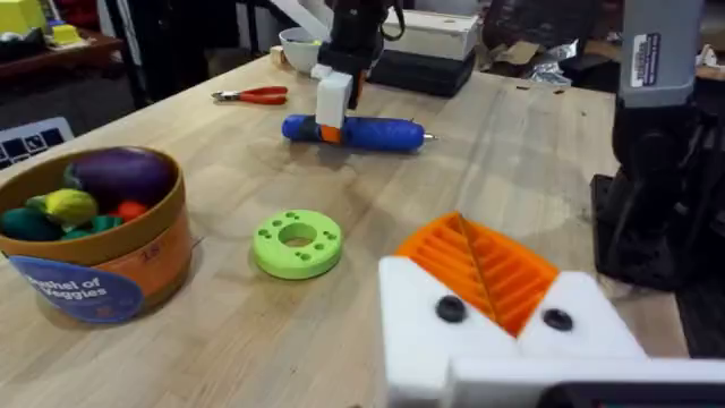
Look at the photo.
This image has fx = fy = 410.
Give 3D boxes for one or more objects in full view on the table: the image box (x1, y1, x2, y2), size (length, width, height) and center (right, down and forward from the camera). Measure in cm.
- green plastic disc: [253, 210, 342, 280]; [8.4, 8.1, 2.2]; [-6.4, 4.3, 40.8] cm

